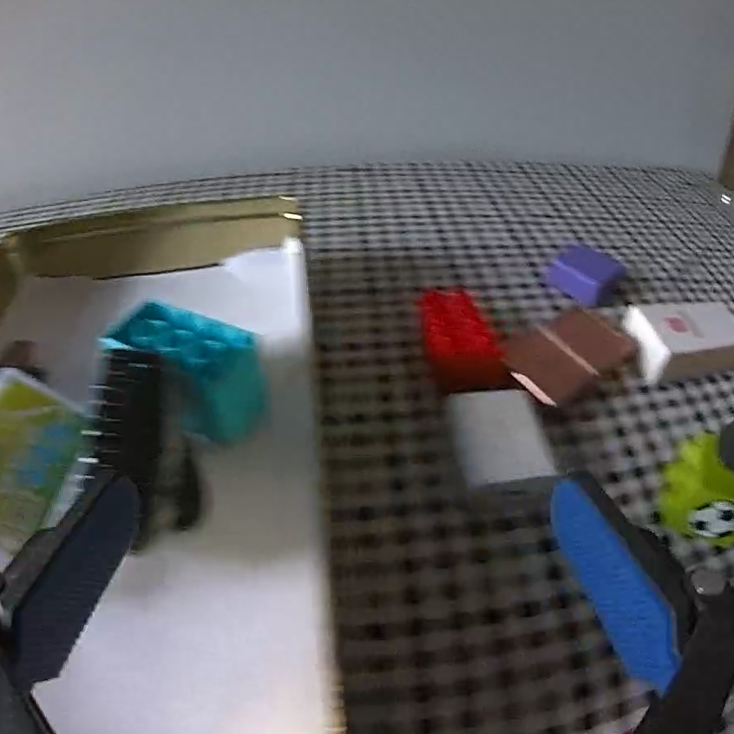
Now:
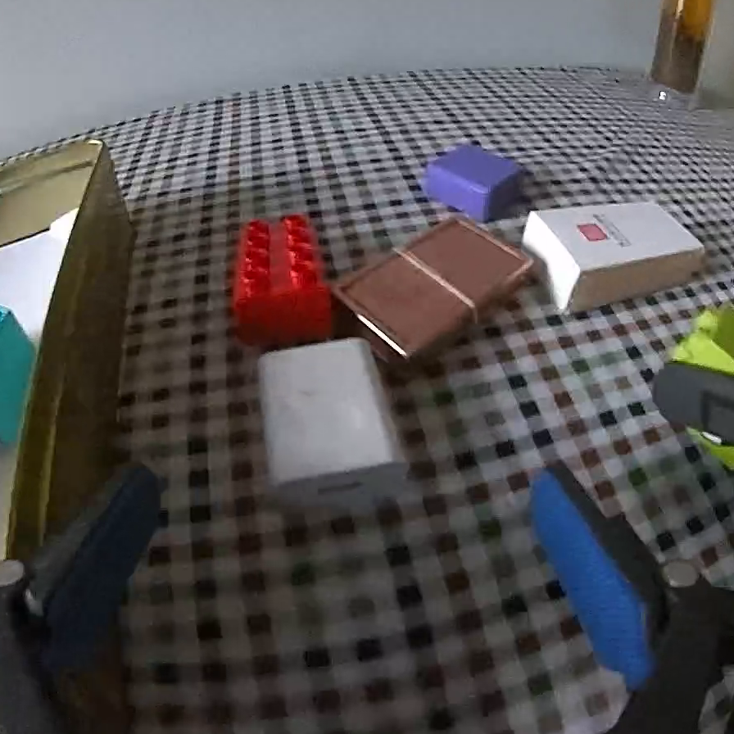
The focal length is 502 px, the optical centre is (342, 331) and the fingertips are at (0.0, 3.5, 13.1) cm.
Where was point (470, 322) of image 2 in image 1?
[591, 385]
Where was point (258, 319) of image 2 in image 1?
[449, 368]
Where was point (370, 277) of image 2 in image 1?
[520, 345]
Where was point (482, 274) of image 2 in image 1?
[600, 350]
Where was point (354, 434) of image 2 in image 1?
[527, 455]
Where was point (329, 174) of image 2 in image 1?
[467, 254]
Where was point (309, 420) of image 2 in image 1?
[495, 444]
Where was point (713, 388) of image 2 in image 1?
out of view
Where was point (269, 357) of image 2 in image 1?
[456, 397]
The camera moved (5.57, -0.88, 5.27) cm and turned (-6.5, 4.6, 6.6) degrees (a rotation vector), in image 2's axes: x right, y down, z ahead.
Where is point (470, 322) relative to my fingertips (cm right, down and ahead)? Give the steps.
In image 1: (591, 385)
Lens distortion: too large to triangulate
Depth by eye ~ 17.3 cm
Right of the camera = (x - centre x) * depth / focal length = (470 - 342) * 17.3 / 502 = 4.4 cm
Down from the camera = (y - centre y) * depth / focal length = (322 - 331) * 17.3 / 502 = -0.3 cm
From the fingertips = (right, down, depth) - fingertips = (4.4, -0.3, 17.3) - (0.0, 3.5, 13.1) = (4.4, -3.8, 4.2) cm
Is that point where the fingertips would close? no
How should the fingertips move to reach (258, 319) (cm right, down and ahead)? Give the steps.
In image 1: (449, 368)
Lens distortion: small
With the camera's turn undone = (449, 368) rotated by (6.5, -4.6, -6.6) degrees = (408, 301)
Shift in x = 408 - 258 = 150 px
Pixels from centre = 408 - 342 = 66 px
Depth = (focal length * move right - pixels from centre * move ahead) / shift = (502 * 5.57 - 66 * 5.27) / 150 = (2796.14 - 347.82) / 150 = 2448.32 / 150 = 16.3 cm
Right of the camera = (x - centre x) * depth / focal length = (258 - 342) * 16.3 / 502 = -2.7 cm
Down from the camera = (y - centre y) * depth / focal length = (319 - 331) * 16.3 / 502 = -0.4 cm
From the fingertips = (right, down, depth) - fingertips = (-2.7, -0.4, 16.3) - (0.0, 3.5, 13.1) = (-2.7, -3.9, 3.2) cm
Is that point where the fingertips would close? no
